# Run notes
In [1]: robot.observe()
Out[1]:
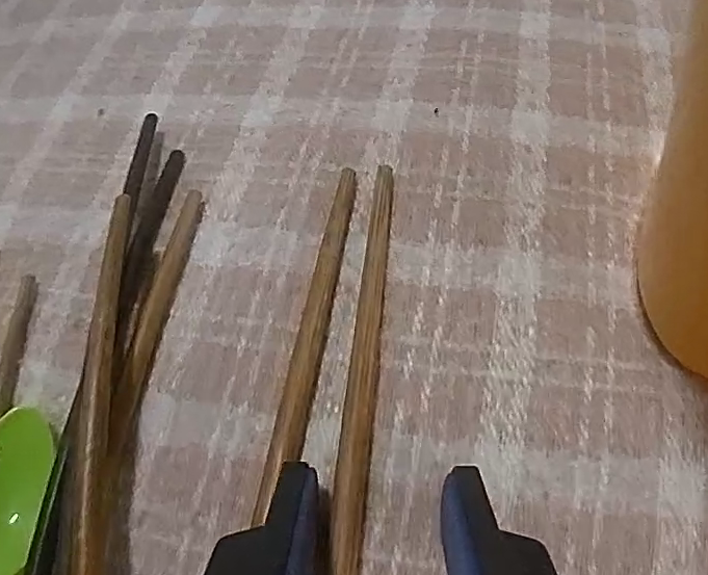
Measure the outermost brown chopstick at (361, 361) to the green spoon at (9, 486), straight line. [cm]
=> 8.7 cm
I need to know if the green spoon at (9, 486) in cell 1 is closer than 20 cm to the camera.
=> yes
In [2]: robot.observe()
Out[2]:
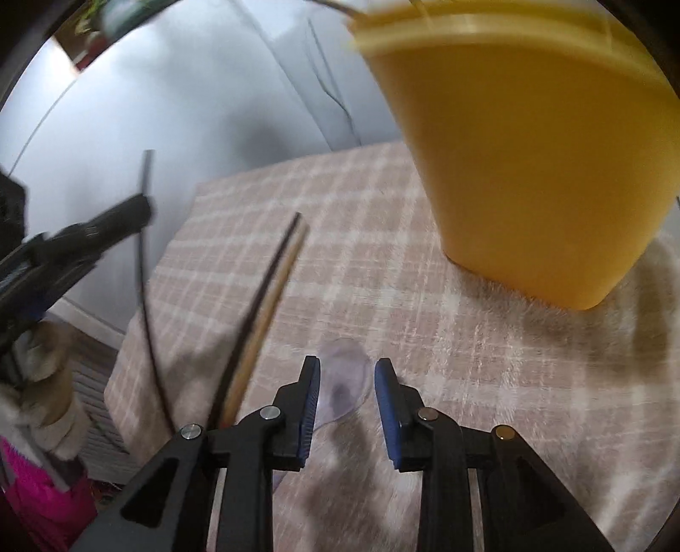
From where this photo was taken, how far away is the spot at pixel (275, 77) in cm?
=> 37.0 cm
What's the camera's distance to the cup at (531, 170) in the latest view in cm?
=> 5.8 cm
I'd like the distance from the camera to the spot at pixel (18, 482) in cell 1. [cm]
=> 12.8 cm
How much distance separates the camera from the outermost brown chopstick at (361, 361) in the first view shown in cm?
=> 13.8 cm
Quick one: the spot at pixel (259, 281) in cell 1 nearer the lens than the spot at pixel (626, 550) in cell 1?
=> no
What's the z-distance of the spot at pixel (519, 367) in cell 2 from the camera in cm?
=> 10.7 cm
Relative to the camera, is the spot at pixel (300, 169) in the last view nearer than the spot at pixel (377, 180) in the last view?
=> no
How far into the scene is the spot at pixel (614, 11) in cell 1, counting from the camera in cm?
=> 19.2 cm
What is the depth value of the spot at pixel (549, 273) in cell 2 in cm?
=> 9.3 cm
